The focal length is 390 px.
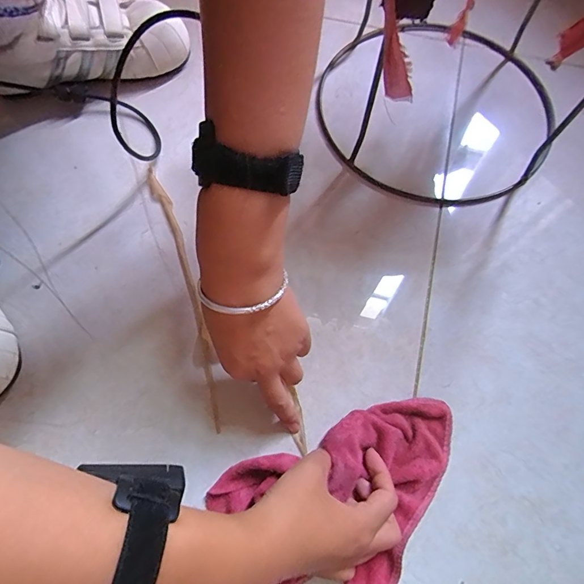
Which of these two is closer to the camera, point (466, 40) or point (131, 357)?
point (131, 357)

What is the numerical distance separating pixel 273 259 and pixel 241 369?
8.5 centimetres

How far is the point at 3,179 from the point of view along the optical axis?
1.408 feet

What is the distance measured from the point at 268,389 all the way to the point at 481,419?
197mm

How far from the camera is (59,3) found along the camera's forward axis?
0.404m

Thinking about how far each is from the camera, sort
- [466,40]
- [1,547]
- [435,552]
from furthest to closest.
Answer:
[466,40], [435,552], [1,547]

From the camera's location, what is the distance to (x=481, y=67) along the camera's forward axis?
0.521 metres

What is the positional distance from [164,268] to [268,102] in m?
0.236

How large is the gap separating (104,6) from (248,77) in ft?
1.207

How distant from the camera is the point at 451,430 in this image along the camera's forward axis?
0.336m

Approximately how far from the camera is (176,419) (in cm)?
34.0

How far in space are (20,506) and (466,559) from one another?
31.3 centimetres

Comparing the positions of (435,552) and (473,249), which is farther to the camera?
(473,249)

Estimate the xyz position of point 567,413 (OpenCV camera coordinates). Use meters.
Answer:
(0.243, 0.107, 0.343)

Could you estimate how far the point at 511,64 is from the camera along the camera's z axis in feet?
1.634

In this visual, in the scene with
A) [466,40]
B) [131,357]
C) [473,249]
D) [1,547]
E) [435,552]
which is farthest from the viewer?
[466,40]

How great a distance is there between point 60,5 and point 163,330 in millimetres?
353

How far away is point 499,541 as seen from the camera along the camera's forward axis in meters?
0.310

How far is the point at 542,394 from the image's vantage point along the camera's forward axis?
350 millimetres

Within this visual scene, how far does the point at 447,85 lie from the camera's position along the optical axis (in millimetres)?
476

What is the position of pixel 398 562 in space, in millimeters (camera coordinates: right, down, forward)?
(82, 207, 297)

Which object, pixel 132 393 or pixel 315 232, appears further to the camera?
pixel 315 232

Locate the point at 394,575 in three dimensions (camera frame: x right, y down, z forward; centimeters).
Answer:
(7.8, 21.6, 29.6)
